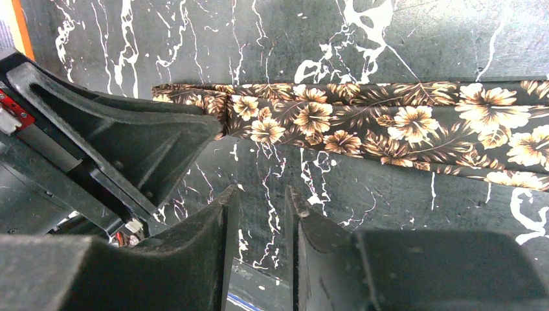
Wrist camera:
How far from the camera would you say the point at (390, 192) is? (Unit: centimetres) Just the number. 19.4
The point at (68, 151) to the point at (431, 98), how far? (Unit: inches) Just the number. 7.6
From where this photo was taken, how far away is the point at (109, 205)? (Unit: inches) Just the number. 6.4
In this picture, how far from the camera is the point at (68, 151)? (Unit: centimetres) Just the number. 13.9
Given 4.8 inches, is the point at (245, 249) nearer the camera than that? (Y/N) N
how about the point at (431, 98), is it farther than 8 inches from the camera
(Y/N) N
